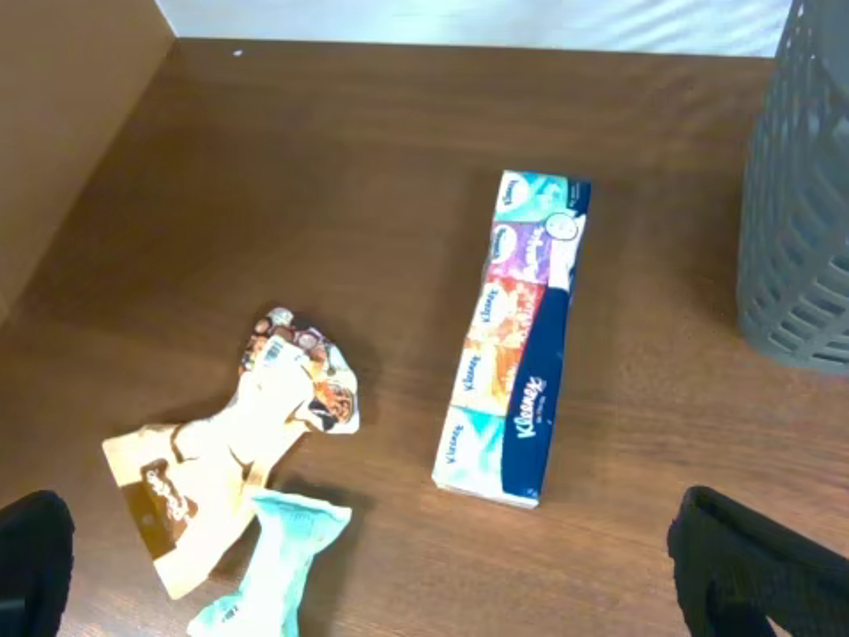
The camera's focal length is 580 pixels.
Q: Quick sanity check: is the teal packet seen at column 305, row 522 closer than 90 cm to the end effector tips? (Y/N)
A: Y.
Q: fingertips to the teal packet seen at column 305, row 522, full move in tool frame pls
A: 6.5 cm to the left / 24.4 cm down / 23.9 cm forward.
